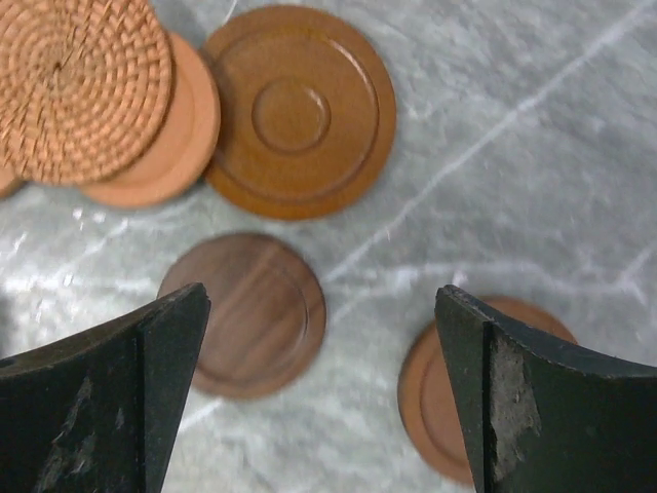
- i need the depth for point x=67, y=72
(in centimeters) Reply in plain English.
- Close to 19 cm.
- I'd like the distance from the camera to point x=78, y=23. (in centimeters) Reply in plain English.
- 19 cm.
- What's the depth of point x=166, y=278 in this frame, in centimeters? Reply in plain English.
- The depth is 21 cm.
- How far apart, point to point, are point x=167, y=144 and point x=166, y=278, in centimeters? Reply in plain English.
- I'd say 7 cm.
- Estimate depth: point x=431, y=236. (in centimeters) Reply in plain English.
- Close to 23 cm.
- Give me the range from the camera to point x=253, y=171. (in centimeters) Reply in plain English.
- Looks like 21 cm.
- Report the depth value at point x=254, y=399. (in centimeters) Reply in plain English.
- Roughly 22 cm from the viewpoint.
